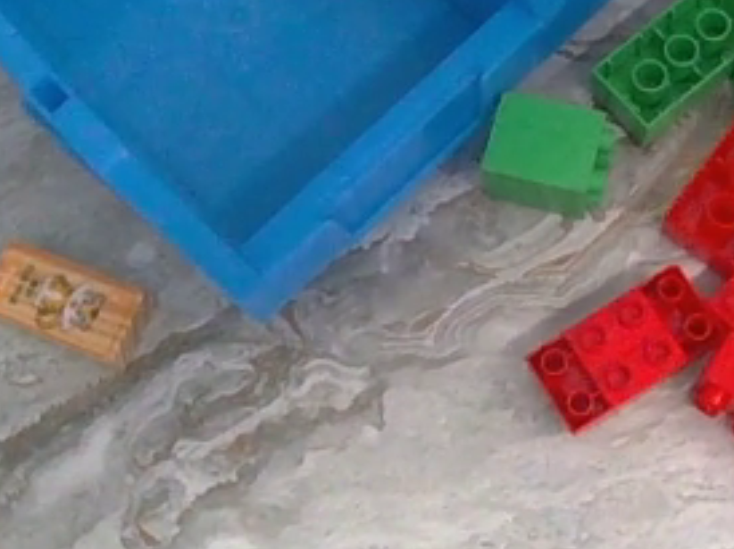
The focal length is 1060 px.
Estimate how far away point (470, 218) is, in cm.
40.2
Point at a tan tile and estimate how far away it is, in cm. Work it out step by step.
Location: (65, 306)
Edge pixels: (49, 339), (78, 267)
Span in the image = √((78 − 49)² + (339 − 267)²) = 78 px
Physical span ≈ 2.8 cm
Distance = focal length × physical span ÷ span in the image = 1060 × 2.8 ÷ 78 = 38.1 cm
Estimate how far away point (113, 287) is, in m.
0.388
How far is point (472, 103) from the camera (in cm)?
37.8
